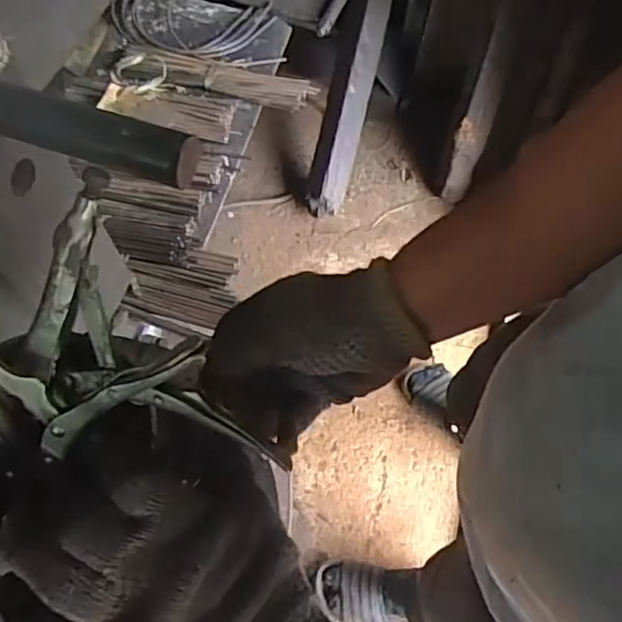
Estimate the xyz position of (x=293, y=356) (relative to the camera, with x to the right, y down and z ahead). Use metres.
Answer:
(-0.010, 0.026, 0.340)

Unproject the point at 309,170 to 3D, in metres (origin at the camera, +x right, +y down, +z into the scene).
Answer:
(-0.005, -0.342, 1.447)

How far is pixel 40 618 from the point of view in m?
0.271

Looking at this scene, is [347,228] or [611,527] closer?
[611,527]

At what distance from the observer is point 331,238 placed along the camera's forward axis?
4.570ft

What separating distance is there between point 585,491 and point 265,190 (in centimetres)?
122.3

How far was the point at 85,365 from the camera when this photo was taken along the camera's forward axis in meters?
0.326

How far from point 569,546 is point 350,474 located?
39.08 inches

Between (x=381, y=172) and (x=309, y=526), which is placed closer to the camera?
(x=309, y=526)

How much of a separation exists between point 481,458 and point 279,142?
120.5 centimetres

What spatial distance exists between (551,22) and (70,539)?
1298 mm

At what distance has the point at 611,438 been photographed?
244 mm

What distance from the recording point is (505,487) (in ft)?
0.986

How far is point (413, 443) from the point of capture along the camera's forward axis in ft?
4.059

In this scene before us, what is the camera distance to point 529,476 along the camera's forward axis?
11.08 inches

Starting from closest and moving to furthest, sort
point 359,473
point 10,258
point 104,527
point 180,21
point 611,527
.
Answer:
point 611,527
point 104,527
point 10,258
point 180,21
point 359,473

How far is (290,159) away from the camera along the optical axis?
1429 mm

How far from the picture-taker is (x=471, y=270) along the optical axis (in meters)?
0.340

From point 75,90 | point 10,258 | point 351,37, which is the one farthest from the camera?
point 351,37

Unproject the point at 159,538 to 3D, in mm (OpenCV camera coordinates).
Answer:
(-69, 103, 271)

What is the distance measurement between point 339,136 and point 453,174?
281 mm

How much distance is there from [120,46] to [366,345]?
97.4 cm

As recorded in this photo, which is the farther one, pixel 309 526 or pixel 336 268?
pixel 336 268
